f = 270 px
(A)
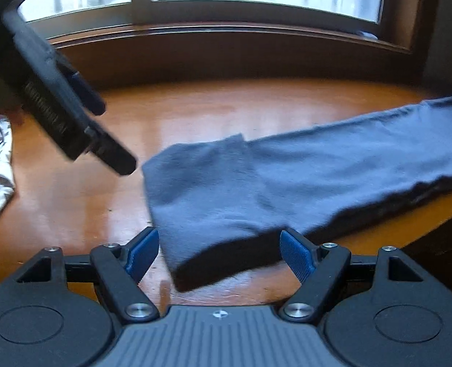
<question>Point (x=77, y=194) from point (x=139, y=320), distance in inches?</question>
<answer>That's roughly 7.4 inches.</answer>
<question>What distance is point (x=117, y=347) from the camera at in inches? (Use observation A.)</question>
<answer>The depth is 1.9 inches.</answer>
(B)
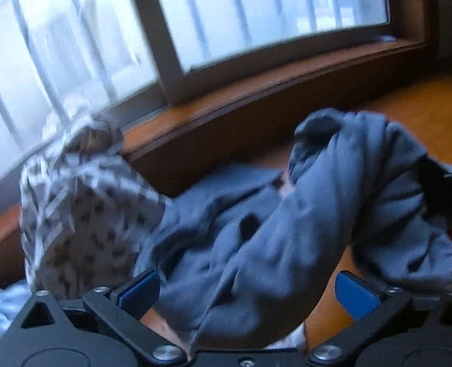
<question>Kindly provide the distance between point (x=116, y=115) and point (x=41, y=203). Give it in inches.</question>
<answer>Roughly 9.6 inches in a straight line.</answer>
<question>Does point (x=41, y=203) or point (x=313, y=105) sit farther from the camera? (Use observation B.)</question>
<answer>Point (x=313, y=105), it's more distant.</answer>
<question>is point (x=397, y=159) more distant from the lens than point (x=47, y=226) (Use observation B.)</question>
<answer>No.</answer>
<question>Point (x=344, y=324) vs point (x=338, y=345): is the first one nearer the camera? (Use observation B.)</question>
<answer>No.</answer>
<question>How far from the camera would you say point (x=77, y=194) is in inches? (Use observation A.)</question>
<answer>Its depth is about 8.3 inches.</answer>
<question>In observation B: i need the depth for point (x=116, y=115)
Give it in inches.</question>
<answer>That's 18.0 inches.</answer>
